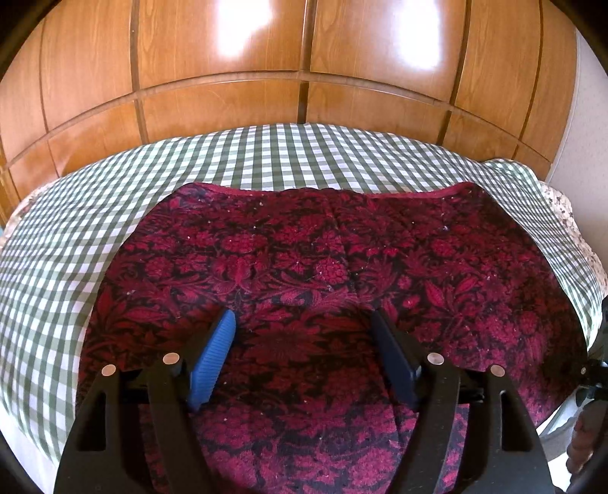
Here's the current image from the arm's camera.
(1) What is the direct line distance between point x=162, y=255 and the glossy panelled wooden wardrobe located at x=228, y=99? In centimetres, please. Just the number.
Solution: 42.6
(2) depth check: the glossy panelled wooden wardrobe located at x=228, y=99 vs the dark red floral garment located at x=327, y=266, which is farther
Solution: glossy panelled wooden wardrobe
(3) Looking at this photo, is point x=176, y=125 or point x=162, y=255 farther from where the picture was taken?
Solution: point x=176, y=125
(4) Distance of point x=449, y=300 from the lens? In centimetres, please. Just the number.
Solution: 14.7
